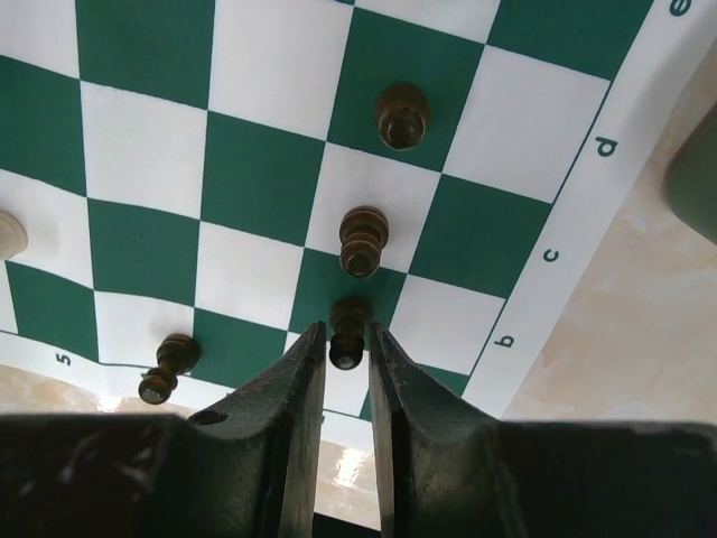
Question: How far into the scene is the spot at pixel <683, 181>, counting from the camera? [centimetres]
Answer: About 12.4 cm.

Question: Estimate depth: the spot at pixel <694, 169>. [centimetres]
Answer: About 12.0 cm.

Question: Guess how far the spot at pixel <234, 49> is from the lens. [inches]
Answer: About 4.9 in.

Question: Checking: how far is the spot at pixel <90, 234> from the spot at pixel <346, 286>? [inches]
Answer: About 3.6 in.

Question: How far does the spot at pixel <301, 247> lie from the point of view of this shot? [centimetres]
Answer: About 15.2 cm.

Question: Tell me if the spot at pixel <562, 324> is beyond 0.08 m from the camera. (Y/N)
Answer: Y.

